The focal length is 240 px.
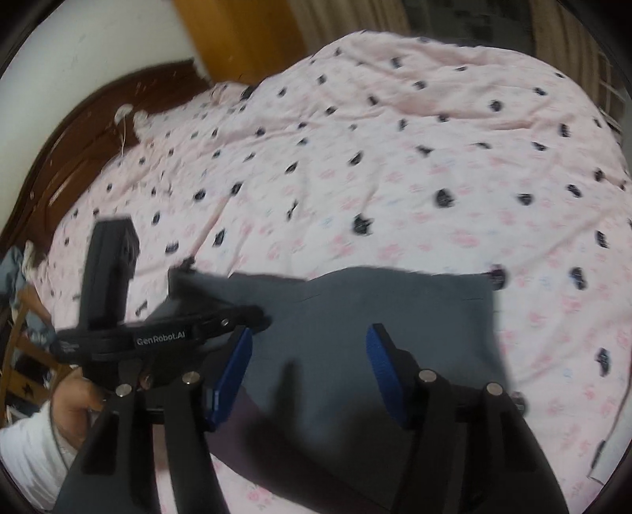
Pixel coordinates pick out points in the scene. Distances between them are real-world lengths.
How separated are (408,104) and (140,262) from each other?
0.664m

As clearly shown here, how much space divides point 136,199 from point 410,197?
2.543 ft

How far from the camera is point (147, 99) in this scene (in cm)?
94.9

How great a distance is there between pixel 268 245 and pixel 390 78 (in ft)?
1.619

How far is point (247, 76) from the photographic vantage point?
3.791ft

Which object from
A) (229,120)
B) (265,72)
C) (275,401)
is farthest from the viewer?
(265,72)

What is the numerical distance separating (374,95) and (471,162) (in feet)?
1.066

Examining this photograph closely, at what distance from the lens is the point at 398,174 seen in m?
0.324

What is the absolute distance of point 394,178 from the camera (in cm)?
32.0

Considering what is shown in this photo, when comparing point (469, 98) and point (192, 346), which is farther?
point (469, 98)

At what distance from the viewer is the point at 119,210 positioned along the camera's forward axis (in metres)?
0.620

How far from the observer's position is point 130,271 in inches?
6.84

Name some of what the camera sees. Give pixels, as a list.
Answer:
- wooden headboard (78, 131)
- garment (355, 316)
- wardrobe (237, 35)

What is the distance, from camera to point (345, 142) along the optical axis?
43.2 cm

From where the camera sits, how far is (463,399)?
6.2 cm

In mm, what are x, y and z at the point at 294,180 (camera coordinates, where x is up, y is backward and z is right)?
(149, -402, -27)

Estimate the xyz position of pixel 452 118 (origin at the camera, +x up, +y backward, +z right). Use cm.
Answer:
(31.2, -37.8, 30.2)

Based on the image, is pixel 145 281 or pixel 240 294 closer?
pixel 240 294
